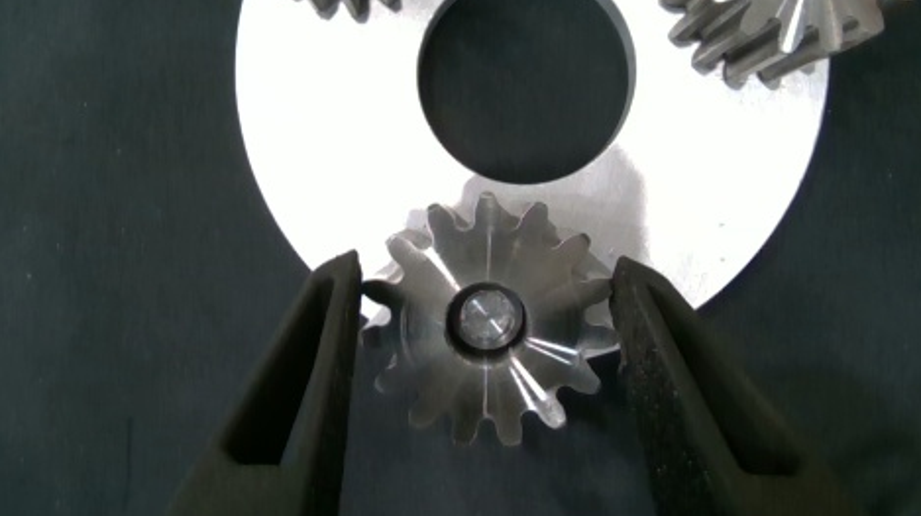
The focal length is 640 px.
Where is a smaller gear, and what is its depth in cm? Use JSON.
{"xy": [486, 291], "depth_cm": 11.8}
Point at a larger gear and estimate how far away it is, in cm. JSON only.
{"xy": [778, 2], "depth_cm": 11.6}
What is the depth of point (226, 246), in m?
0.16
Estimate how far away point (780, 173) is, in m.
0.15
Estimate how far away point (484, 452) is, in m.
0.17
